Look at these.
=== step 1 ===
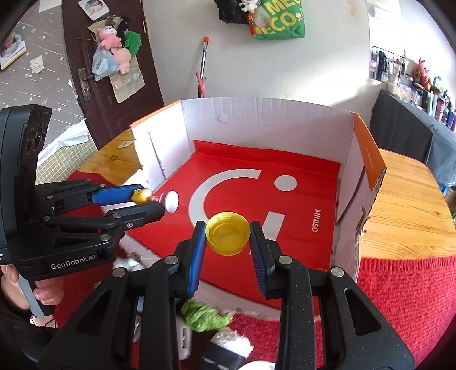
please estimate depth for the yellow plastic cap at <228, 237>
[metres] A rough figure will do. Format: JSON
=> {"estimate_m": 0.12}
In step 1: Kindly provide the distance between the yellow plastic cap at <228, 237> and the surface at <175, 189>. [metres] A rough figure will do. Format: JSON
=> {"estimate_m": 0.17}
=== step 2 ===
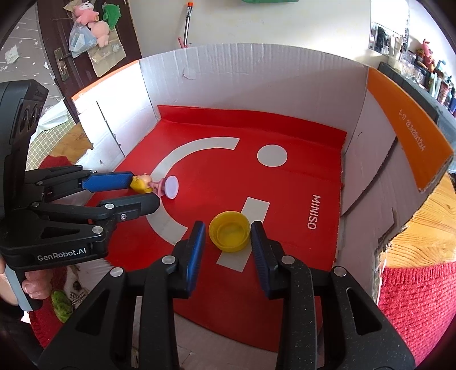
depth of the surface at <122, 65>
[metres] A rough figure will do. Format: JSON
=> {"estimate_m": 1.04}
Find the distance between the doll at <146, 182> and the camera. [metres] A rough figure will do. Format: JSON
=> {"estimate_m": 0.15}
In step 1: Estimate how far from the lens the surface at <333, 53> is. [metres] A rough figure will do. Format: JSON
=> {"estimate_m": 0.73}
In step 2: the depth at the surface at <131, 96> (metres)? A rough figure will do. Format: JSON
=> {"estimate_m": 0.19}
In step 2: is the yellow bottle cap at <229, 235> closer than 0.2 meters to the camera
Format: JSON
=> {"estimate": true}
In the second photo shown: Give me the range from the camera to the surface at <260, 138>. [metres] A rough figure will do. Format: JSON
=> {"estimate_m": 0.20}
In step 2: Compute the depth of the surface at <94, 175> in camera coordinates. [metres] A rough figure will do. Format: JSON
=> {"estimate_m": 0.13}
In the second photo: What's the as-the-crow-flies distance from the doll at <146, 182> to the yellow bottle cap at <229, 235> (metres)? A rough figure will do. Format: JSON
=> {"estimate_m": 0.09}
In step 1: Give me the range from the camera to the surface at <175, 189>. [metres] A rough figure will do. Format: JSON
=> {"estimate_m": 0.26}
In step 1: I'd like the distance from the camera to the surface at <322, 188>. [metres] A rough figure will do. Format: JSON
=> {"estimate_m": 0.22}
